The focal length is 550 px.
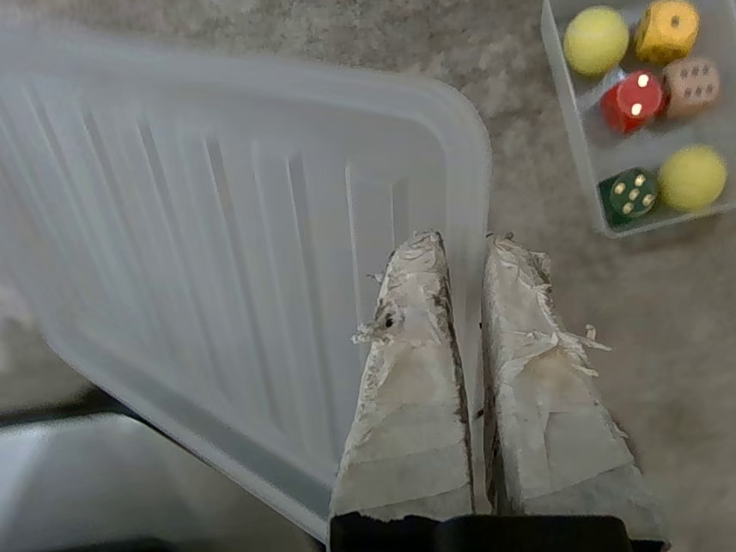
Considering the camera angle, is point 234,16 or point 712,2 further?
point 234,16

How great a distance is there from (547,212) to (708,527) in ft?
1.315

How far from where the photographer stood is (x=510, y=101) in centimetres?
62.6

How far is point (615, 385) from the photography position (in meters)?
0.605

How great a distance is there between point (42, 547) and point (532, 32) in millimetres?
669

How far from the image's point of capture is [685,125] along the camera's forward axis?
1.922 feet

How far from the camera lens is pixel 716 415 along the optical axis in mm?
592

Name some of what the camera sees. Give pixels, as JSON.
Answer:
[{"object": "flat ribbed lid", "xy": [208, 231]}]

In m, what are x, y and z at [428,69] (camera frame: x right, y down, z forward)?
(0.069, -0.235, 0.637)

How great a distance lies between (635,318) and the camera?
604 mm

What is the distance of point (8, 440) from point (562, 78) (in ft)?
1.909

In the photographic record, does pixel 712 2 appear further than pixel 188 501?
Yes

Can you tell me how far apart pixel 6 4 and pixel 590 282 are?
2.517 feet

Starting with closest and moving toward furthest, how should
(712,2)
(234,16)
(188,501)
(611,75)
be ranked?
1. (188,501)
2. (712,2)
3. (611,75)
4. (234,16)

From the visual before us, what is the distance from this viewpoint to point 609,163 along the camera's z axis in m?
0.603

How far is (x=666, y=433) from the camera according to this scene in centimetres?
59.8

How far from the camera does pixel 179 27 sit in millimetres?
681

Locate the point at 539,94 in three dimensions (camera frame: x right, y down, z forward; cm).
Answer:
(19.5, -20.7, 62.1)
